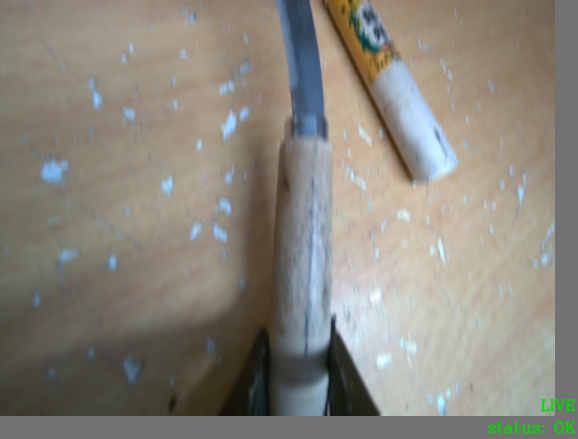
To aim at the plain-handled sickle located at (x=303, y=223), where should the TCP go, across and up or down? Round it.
Right: 0.00 meters, then up: 0.05 meters.
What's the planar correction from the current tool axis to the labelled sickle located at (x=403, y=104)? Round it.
Right: 0.06 meters, then up: 0.08 meters.
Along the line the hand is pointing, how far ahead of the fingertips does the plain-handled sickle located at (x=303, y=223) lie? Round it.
Approx. 0.01 meters.
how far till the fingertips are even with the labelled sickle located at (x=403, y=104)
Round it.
Approx. 0.08 meters.
